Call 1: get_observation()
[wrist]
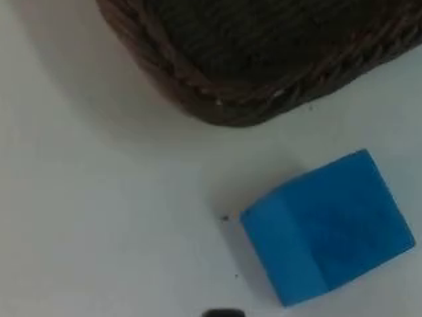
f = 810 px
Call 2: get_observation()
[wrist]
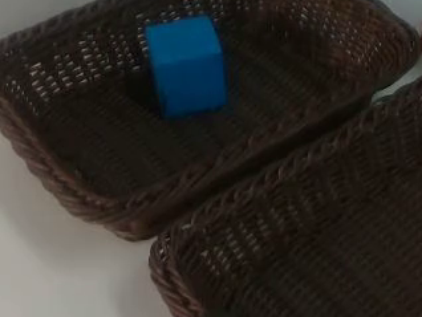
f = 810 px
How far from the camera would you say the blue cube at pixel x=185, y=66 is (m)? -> approx. 0.58 m
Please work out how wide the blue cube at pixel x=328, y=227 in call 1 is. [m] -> approx. 0.05 m
